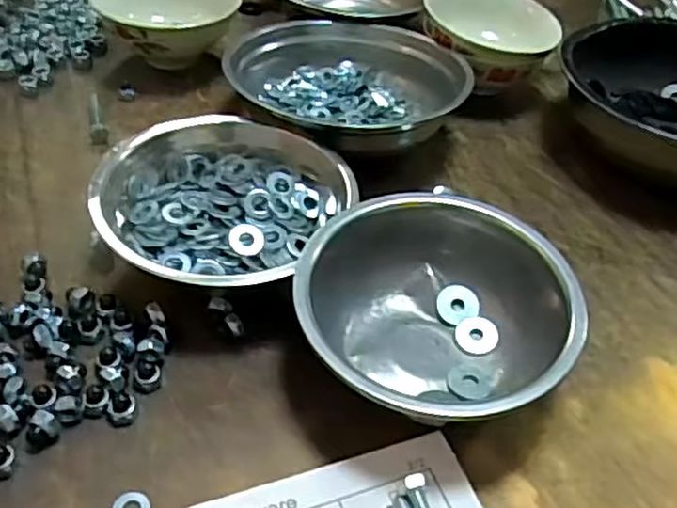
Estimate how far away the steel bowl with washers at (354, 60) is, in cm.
65.0
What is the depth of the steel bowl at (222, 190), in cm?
52.3
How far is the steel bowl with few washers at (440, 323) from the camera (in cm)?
44.7
